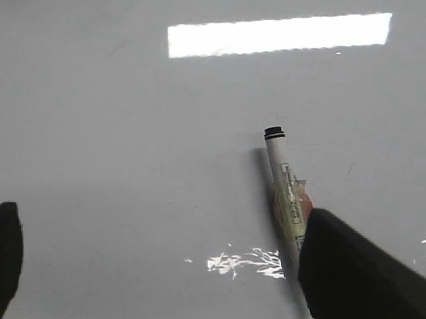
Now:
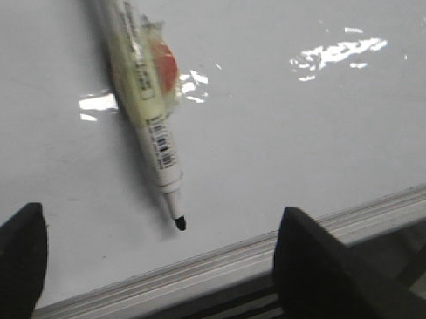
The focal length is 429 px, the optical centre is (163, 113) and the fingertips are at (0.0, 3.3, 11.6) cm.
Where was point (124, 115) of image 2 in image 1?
[279, 234]
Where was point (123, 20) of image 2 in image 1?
[285, 176]
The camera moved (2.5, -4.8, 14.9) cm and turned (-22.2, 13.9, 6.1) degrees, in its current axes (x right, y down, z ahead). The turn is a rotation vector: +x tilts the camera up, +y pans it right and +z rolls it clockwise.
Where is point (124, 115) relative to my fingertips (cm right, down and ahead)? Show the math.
In image 1: (279, 234)
Lens distortion: small
Without the rotation = (279, 234) rotated by (22.2, -13.9, -6.1) degrees = (172, 56)
Shift in y = 56 − 115 = -59 px
Pixels from centre = 56 − 113 = -57 px
Depth = (focal length × move down − pixels from centre × move ahead) ÷ shift = (429 × (-4.8) − (-57) × 14.9) ÷ (-59) = (-2059.2 − (-849.3)) ÷ (-59) = -1209.9 ÷ (-59) = 20.5 cm
Right of the camera = (x − centre x) × depth ÷ focal length = (124 − 163) × 20.5 ÷ 429 = -1.9 cm
Down from the camera = (y − centre y) × depth ÷ focal length = (115 − 113) × 20.5 ÷ 429 = 0.1 cm
Offset = (right, down, depth) − fingertips = (-1.9, 0.1, 20.5) − (0.0, 3.3, 11.6) = (-1.9, -3.2, 8.9) cm
Is that point where the fingertips would close? no
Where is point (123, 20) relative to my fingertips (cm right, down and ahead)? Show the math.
In image 1: (285, 176)
Lens distortion: small
Without the rotation = (285, 176) rotated by (22.2, -13.9, -6.1) degrees = (175, 0)
Shift in x = 175 − 123 = 52 px
Pixels from centre = 175 − 163 = 12 px
Depth = (focal length × move right − pixels from centre × move ahead) ÷ shift = (429 × 2.5 − 12 × 14.9) ÷ 52 = (1072.5 − 178.8) ÷ 52 = 893.7 ÷ 52 = 17.2 cm
Right of the camera = (x − centre x) × depth ÷ focal length = (123 − 163) × 17.2 ÷ 429 = -1.6 cm
Down from the camera = (y − centre y) × depth ÷ focal length = (20 − 113) × 17.2 ÷ 429 = -3.7 cm
Offset = (right, down, depth) − fingertips = (-1.6, -3.7, 17.2) − (0.0, 3.3, 11.6) = (-1.6, -7.0, 5.6) cm
Is that point where the fingertips would close? no
